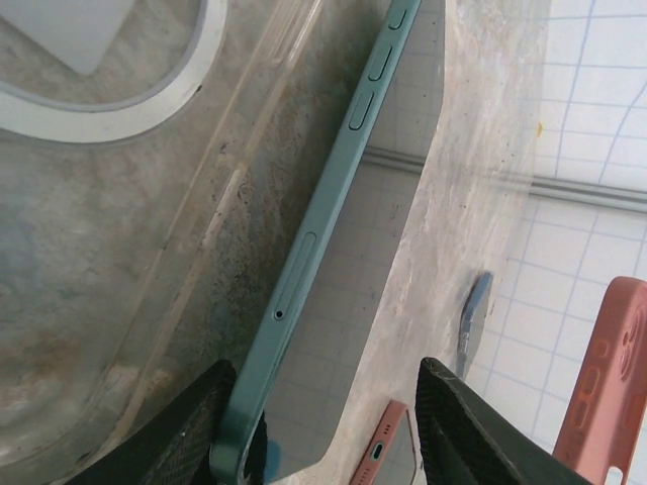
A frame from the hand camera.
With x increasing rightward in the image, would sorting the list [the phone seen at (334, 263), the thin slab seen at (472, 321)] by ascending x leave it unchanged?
yes

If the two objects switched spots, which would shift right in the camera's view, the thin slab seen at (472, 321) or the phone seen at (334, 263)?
the phone

